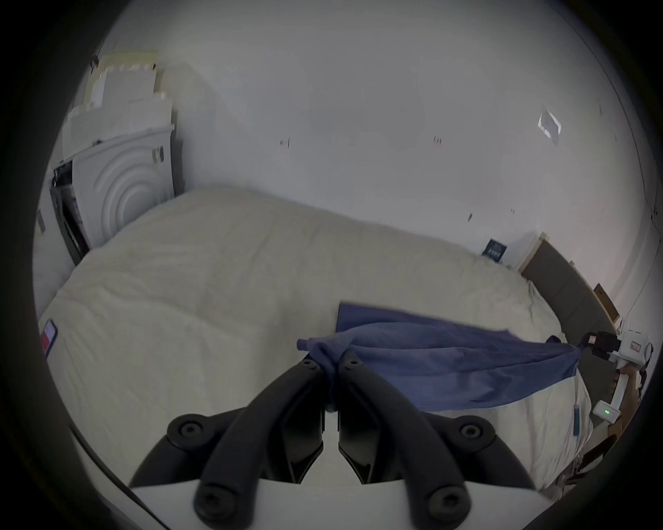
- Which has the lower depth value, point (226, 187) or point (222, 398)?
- point (222, 398)
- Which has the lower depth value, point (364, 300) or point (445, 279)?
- point (364, 300)
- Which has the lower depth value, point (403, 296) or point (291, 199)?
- point (403, 296)
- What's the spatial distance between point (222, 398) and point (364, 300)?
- about 36.0 cm
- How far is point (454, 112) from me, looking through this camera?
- about 55.8 cm
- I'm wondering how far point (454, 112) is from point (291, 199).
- about 86.7 cm
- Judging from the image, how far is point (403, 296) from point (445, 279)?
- about 24.1 cm
